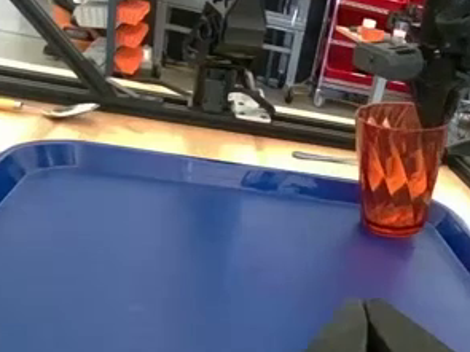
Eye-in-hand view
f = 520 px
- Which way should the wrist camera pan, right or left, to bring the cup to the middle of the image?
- Right.
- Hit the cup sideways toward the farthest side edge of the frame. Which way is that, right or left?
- Left.
